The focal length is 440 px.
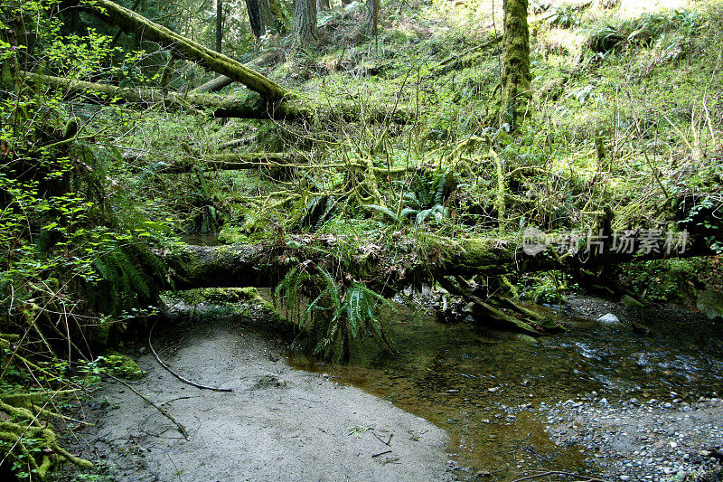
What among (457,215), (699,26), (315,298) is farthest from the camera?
(699,26)

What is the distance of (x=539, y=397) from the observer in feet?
14.9

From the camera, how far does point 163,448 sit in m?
3.20

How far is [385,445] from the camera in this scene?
11.7ft

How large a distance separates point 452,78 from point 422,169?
4.75m

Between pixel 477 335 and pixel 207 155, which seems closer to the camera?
pixel 477 335

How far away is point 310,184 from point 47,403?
5390 mm

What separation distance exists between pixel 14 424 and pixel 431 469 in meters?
2.72

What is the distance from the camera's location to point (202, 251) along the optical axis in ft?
18.7

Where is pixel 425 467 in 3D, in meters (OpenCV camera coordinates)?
(0.48, 1.69, 3.33)

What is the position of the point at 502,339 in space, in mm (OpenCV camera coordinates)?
(1923, 1348, 6082)

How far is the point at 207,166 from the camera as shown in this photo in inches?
333

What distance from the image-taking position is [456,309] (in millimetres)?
6898

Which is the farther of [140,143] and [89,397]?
[140,143]

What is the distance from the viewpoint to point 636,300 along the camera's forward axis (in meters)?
7.42

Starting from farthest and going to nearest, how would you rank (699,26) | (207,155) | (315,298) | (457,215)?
(699,26), (207,155), (457,215), (315,298)

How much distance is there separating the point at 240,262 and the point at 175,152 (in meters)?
3.36

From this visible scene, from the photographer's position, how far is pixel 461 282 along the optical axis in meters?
6.70

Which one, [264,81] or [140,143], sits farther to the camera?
[264,81]

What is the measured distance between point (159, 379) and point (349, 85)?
309 inches

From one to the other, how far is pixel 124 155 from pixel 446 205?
4.77 metres

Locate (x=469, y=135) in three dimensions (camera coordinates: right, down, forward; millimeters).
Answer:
(2101, -2057, 8648)

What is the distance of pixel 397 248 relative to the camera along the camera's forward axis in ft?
18.6
